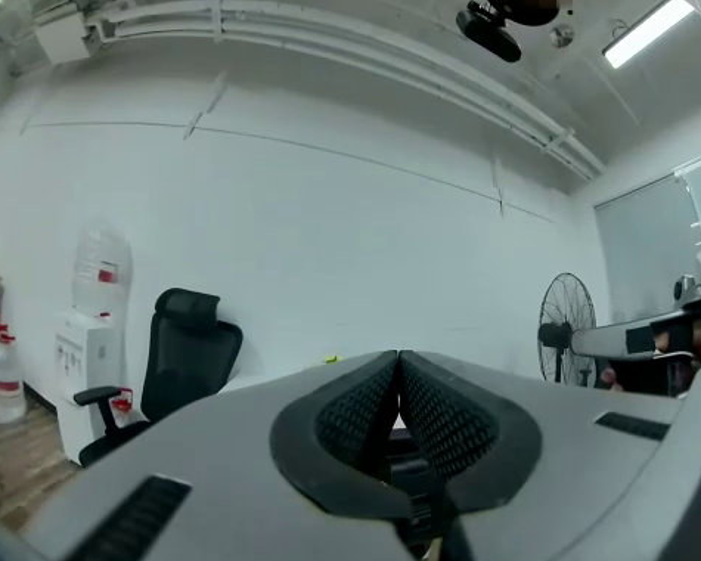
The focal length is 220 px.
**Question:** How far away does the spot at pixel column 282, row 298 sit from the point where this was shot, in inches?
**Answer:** 49.8

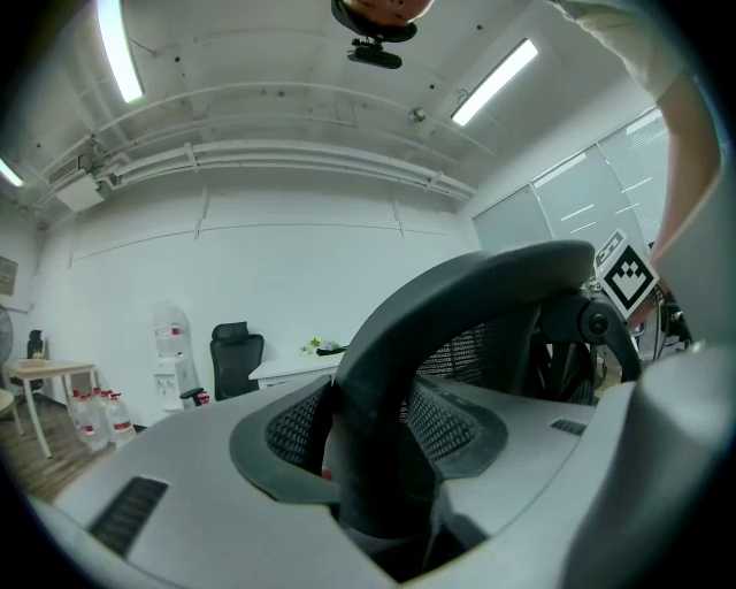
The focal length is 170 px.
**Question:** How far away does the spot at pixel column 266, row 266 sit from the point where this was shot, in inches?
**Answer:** 66.0

